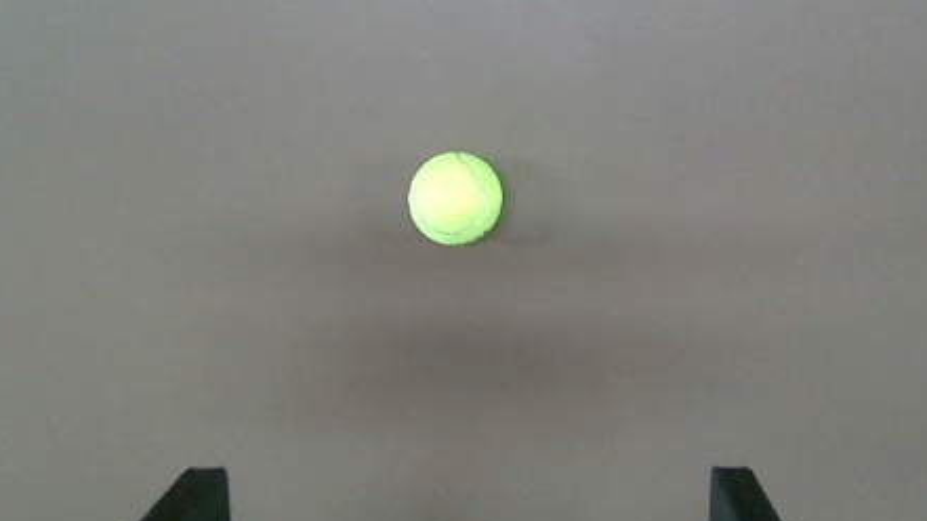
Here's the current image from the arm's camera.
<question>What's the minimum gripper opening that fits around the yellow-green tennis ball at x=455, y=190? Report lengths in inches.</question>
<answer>2.5 in</answer>
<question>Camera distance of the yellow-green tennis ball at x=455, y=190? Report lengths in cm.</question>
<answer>56.2 cm</answer>
